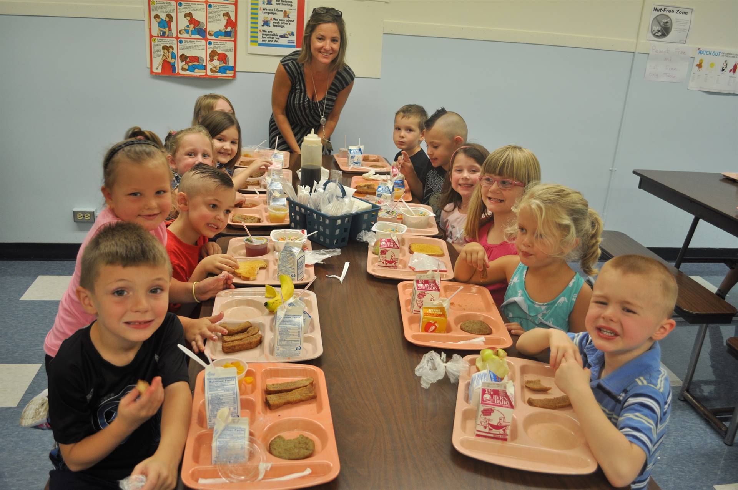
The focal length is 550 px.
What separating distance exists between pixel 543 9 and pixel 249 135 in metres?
2.47

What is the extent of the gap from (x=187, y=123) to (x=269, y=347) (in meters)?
3.16

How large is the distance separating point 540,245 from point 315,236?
36.6 inches

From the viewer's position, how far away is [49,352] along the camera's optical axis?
1.55 meters

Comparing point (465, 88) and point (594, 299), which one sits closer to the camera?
point (594, 299)

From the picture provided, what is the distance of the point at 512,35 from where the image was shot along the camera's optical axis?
4258 mm

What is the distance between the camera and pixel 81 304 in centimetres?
122

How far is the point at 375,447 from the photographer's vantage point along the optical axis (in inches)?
44.3

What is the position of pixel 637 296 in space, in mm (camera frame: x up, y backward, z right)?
(-115, -1207, 593)

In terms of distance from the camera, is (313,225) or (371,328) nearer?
(371,328)

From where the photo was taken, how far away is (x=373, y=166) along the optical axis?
358cm

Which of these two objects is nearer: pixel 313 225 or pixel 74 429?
pixel 74 429

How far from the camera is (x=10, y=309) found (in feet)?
10.5

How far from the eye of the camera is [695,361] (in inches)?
111

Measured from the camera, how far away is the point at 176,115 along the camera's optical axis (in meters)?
4.08

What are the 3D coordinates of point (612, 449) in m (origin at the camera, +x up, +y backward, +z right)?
(-0.41, -1.08, 0.48)

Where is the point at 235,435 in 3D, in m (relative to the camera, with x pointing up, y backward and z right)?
(-0.36, -1.04, -0.25)

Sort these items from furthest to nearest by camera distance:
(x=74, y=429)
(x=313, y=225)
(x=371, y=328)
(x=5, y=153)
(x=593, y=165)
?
1. (x=593, y=165)
2. (x=5, y=153)
3. (x=313, y=225)
4. (x=371, y=328)
5. (x=74, y=429)

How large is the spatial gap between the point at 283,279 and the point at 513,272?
849mm

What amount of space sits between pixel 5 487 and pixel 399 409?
1655 mm

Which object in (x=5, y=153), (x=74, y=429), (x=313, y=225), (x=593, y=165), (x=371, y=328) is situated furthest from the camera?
(x=593, y=165)

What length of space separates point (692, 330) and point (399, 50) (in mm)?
2870

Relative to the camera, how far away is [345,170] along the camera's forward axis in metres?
3.42
